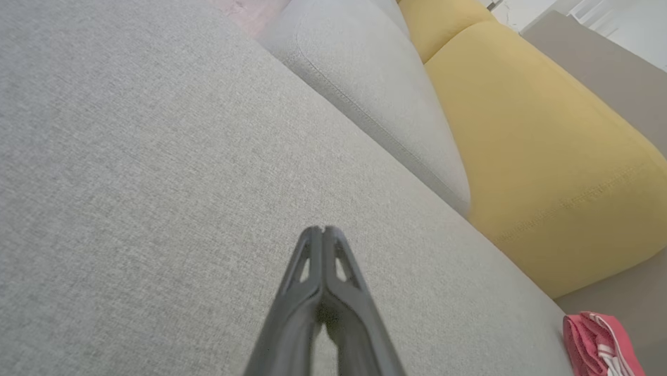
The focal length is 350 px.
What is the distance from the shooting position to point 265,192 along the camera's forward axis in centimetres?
24.0

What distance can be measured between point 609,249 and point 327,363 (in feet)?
2.662

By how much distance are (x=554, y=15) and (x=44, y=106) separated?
1980 mm

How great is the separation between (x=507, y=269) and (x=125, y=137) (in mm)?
525

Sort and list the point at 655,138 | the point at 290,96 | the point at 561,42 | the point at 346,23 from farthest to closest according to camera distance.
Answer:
the point at 561,42 → the point at 655,138 → the point at 346,23 → the point at 290,96

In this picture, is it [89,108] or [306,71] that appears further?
[306,71]

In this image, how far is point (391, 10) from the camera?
1878mm

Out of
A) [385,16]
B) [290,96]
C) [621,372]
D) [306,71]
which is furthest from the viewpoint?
[385,16]

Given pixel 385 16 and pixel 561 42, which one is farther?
pixel 561 42

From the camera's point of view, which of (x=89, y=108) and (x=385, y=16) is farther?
(x=385, y=16)

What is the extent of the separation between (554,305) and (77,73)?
0.752 meters

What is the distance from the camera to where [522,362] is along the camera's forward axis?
0.356 m

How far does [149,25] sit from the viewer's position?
0.275 metres

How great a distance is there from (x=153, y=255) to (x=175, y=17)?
0.797 feet

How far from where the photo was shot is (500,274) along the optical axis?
1.553ft

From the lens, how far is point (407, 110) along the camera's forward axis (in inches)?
29.12

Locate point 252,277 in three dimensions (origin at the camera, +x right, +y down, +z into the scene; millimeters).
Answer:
(-47, 51, 194)

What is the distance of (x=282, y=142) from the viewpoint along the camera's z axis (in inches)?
11.53

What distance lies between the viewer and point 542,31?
62.91 inches

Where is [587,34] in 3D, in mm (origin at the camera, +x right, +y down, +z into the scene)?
(992, -598, 1374)

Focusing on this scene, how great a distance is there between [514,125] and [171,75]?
2.971 ft

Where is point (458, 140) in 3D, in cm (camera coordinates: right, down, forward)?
(38.0, -14.5, 106.9)

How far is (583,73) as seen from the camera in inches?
50.33
